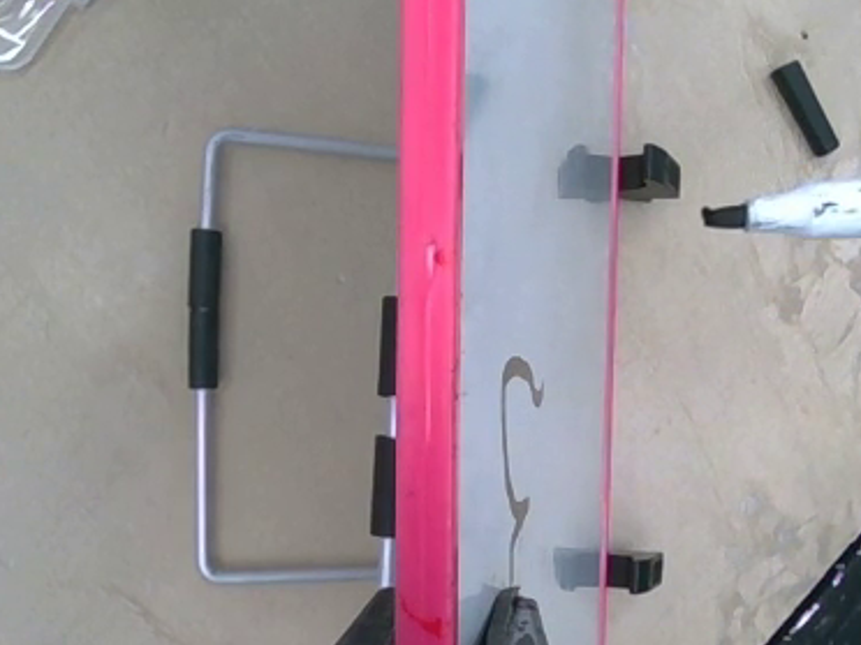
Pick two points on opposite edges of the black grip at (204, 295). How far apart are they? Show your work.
True span ≈ 5.3 cm
Edges: (202, 389), (206, 230)
Span in the image = sqrt((206 - 202)^2 + (389 - 230)^2) = 159 px
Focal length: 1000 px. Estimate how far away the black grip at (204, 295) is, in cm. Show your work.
Distance from the camera = focal length * true span / span in the image = 1000 * 5.3 / 159 = 33.3 cm
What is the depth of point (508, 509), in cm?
13.2
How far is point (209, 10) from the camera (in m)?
0.326
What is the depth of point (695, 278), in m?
0.405
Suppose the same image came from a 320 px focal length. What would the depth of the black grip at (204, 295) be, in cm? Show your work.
Distance from the camera = focal length * true span / span in the image = 320 * 5.3 / 159 = 10.7 cm
